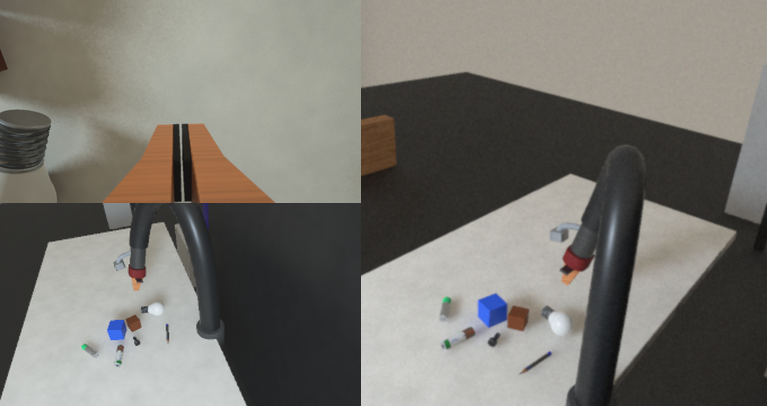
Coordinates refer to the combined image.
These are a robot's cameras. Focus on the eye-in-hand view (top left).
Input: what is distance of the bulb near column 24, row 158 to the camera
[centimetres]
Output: Approx. 12.8cm.
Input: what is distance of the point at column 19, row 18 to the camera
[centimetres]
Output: Approx. 15.1cm.
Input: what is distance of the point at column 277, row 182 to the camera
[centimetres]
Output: Approx. 15.3cm.
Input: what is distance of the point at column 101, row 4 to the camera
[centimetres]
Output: Approx. 14.5cm.
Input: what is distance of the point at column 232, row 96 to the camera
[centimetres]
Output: Approx. 14.7cm.
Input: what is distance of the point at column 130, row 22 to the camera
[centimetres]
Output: Approx. 14.5cm.
